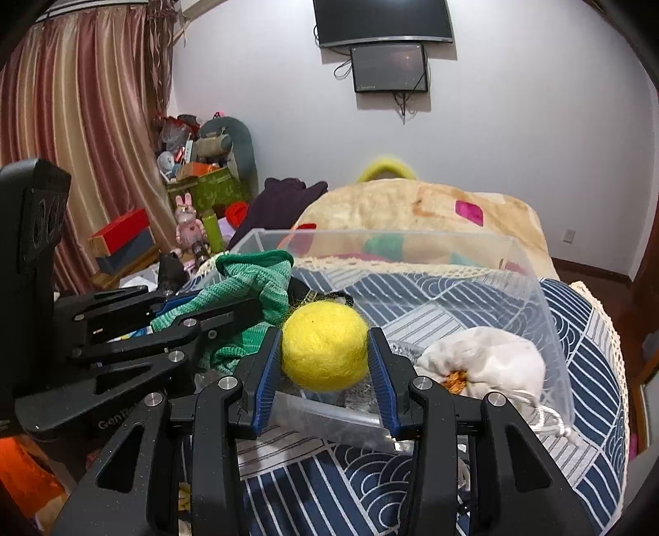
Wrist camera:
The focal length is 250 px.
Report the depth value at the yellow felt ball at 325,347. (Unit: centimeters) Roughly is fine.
11
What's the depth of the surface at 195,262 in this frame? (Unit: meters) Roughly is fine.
0.87
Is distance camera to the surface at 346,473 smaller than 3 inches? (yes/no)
no
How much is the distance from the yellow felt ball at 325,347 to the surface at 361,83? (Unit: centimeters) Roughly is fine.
142
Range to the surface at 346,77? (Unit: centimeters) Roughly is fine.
112
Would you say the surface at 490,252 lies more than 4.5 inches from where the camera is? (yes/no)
yes
